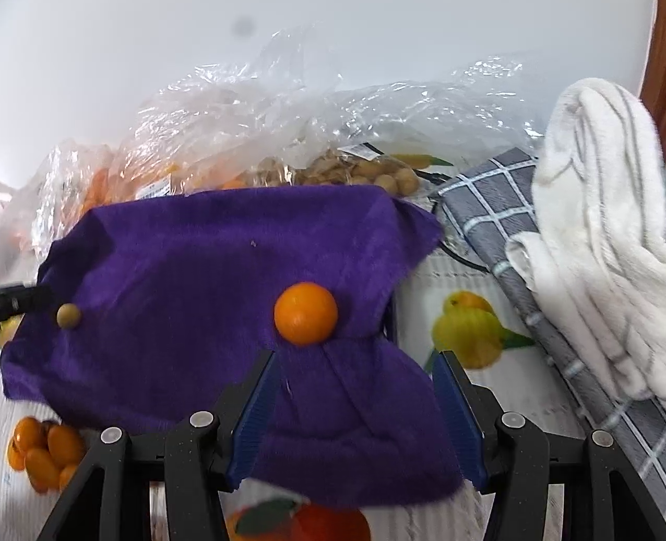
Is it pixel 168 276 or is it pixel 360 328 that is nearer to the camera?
pixel 360 328

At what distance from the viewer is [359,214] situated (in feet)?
0.845

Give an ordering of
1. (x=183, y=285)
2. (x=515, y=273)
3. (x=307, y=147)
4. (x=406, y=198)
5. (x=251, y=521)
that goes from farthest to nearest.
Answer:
(x=406, y=198) > (x=307, y=147) > (x=183, y=285) > (x=515, y=273) > (x=251, y=521)

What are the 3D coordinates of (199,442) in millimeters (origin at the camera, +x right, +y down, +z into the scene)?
(-33, 42, 66)

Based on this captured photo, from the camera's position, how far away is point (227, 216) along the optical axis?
10.99 inches

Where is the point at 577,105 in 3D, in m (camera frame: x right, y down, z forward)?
(0.191, -0.133, 0.175)

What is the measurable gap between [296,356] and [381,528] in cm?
11.6

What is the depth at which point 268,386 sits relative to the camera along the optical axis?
0.098 metres

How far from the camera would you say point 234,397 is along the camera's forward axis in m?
0.086

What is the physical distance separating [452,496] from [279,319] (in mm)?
145

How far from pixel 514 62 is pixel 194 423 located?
0.329 m

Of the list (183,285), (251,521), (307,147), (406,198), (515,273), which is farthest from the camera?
(406,198)

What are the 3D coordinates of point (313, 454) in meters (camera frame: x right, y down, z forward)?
(-0.010, 0.083, 0.129)

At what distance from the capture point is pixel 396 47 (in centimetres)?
27.6

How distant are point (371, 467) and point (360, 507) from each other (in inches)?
1.47

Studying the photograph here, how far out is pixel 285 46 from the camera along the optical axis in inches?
8.91

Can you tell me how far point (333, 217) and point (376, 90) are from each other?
11.2 cm

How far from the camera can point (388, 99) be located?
0.223m

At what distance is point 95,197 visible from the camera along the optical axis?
299 mm

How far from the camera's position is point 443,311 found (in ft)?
0.706

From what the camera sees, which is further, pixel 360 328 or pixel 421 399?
pixel 360 328

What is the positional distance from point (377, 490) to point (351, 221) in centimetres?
19.7
